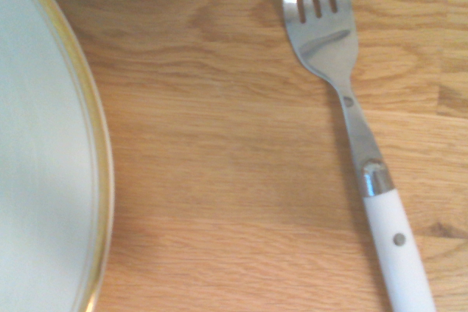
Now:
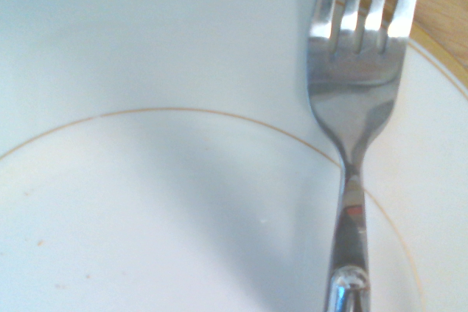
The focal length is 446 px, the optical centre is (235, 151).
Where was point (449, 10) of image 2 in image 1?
out of view
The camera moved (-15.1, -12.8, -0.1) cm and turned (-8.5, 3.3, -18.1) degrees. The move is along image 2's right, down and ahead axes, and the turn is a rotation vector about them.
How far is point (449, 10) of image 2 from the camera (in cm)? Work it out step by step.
In image 1: out of view, so can't triangulate
Depth by eye ≈ 14.4 cm
